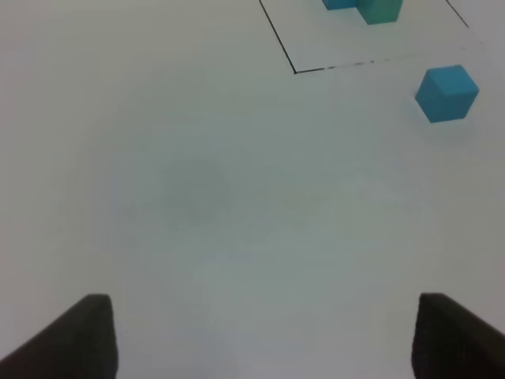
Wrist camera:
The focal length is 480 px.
1. More than 2 inches wide: is that true of the blue block at 447,92? (yes/no)
yes
